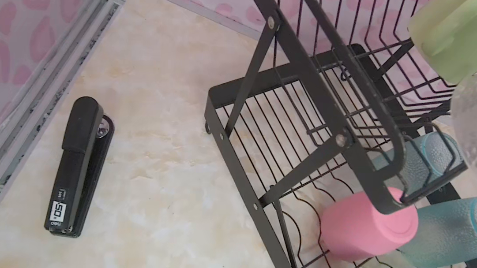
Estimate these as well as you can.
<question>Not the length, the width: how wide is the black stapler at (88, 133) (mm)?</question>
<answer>52 mm</answer>
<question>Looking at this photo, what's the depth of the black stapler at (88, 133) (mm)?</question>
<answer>337 mm</answer>
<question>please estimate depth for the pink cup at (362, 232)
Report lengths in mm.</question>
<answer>332 mm</answer>
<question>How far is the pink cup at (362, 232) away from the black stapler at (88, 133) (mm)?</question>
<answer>327 mm</answer>
